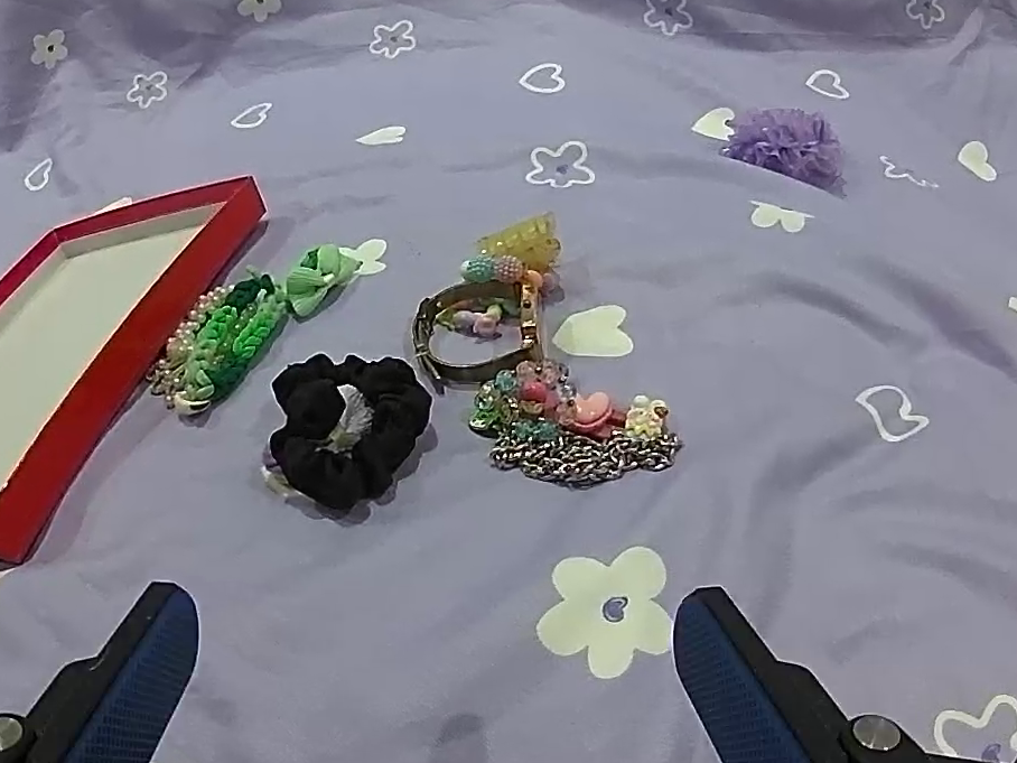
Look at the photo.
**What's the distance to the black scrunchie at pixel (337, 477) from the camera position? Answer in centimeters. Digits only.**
23.5

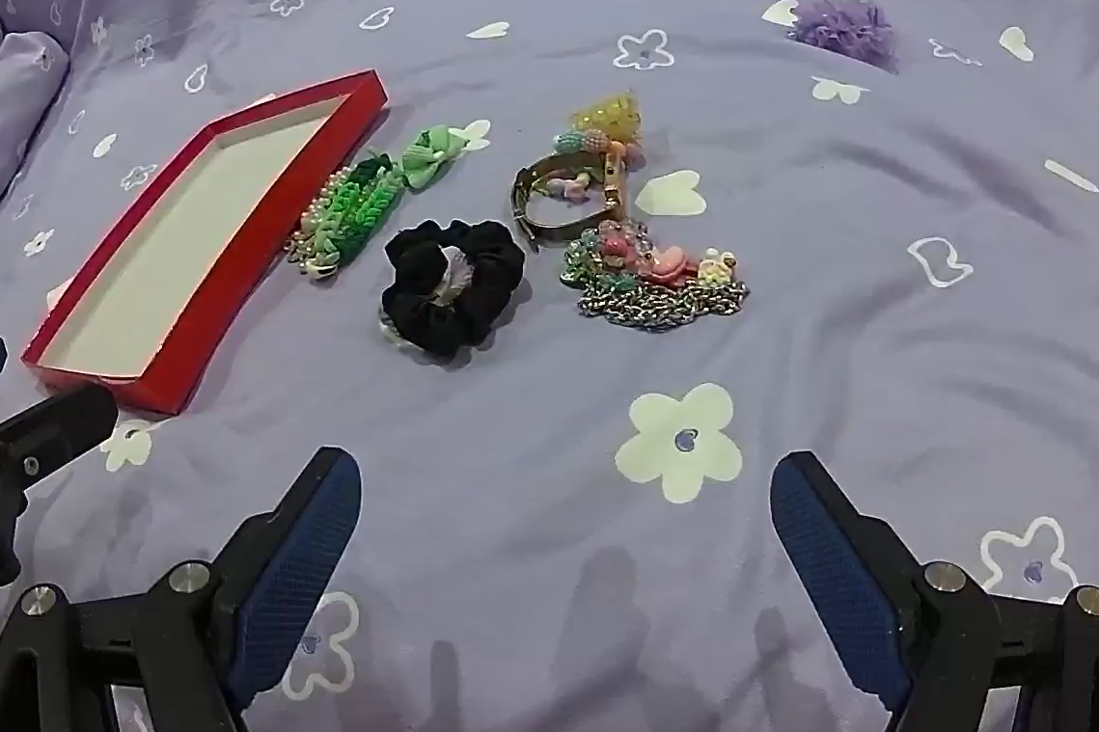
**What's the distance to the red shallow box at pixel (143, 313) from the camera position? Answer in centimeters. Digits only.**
32.5

